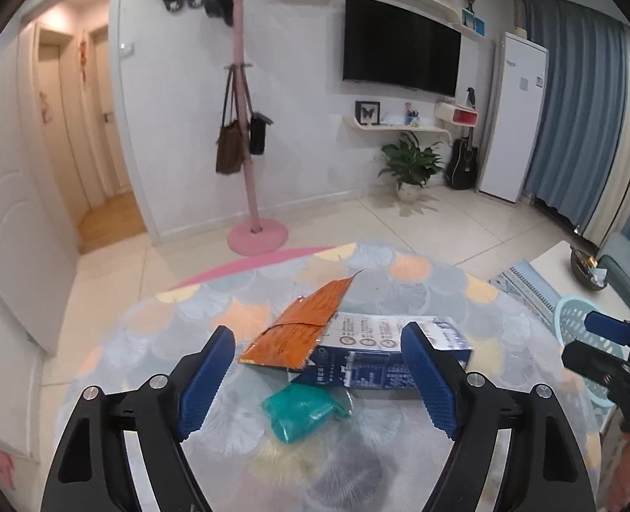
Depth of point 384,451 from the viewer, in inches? About 6.3 in
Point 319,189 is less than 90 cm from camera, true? Nope
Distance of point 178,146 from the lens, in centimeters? About 125.8 cm
